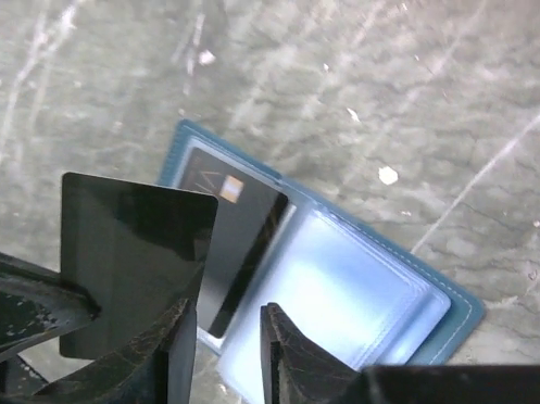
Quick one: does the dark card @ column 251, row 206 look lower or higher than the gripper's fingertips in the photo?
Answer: higher
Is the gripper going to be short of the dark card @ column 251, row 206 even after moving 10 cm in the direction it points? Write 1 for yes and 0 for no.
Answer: 0
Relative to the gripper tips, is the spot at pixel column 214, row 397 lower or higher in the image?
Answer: lower
